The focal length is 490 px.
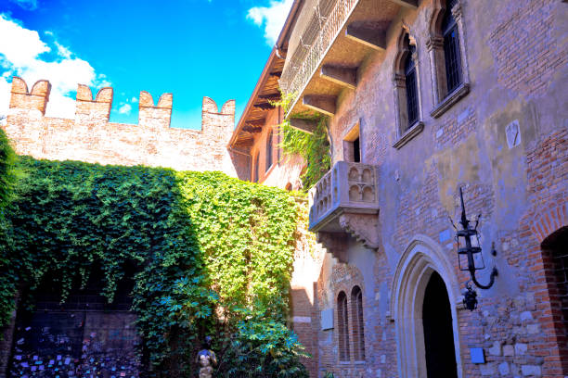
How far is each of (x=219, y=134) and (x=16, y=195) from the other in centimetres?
1283

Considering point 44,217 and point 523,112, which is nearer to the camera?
point 523,112

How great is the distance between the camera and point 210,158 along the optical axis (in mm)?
22938

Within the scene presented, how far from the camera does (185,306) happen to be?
38.0ft

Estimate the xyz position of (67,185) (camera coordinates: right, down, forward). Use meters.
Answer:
(-5.30, -0.08, 12.08)

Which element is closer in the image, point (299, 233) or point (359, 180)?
point (359, 180)

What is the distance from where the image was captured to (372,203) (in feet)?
31.4

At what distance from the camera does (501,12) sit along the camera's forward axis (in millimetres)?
6457

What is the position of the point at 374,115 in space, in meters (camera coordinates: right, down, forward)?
(1.83, -1.49, 9.98)

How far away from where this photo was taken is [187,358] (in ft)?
37.7

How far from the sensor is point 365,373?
30.8ft

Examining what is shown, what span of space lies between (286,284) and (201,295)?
229 centimetres

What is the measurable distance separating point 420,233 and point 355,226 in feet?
5.52

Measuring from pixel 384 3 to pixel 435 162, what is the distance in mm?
3384

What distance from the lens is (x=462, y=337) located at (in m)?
6.66

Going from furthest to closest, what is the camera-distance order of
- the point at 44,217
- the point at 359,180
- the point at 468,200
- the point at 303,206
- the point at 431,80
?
the point at 303,206 → the point at 44,217 → the point at 359,180 → the point at 431,80 → the point at 468,200

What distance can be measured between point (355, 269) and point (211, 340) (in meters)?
3.67

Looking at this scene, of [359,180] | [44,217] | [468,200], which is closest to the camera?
[468,200]

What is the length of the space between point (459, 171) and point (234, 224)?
22.9 feet

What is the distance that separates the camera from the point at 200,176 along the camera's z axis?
42.8 feet

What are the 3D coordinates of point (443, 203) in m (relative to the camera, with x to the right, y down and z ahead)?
(2.40, 0.22, 7.45)

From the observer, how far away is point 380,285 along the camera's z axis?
916 cm

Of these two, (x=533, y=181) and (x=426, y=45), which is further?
(x=426, y=45)
